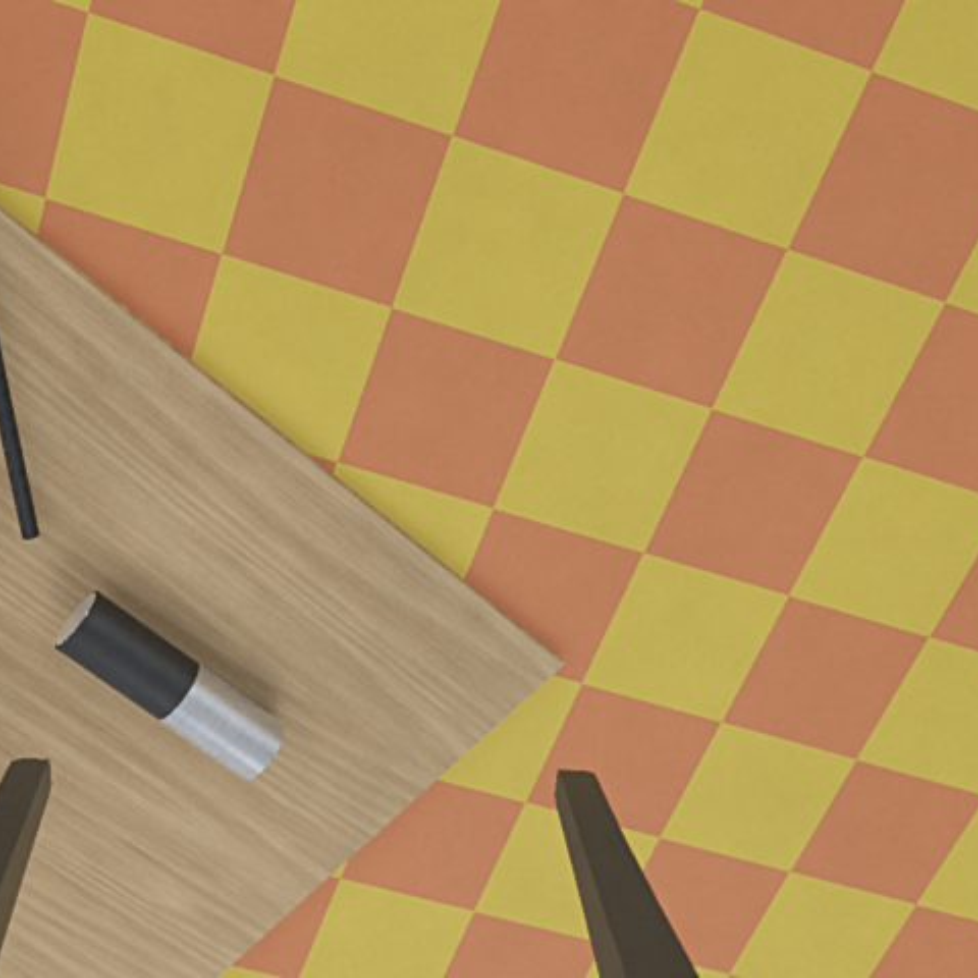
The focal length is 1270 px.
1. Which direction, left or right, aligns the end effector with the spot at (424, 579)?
right
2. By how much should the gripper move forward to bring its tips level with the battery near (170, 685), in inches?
4.3 inches
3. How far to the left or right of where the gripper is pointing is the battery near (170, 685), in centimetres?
3.0 centimetres left
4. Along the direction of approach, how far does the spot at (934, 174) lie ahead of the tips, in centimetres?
12.2 centimetres
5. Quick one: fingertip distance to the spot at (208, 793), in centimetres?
15.5 centimetres
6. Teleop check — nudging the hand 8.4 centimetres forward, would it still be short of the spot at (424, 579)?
yes
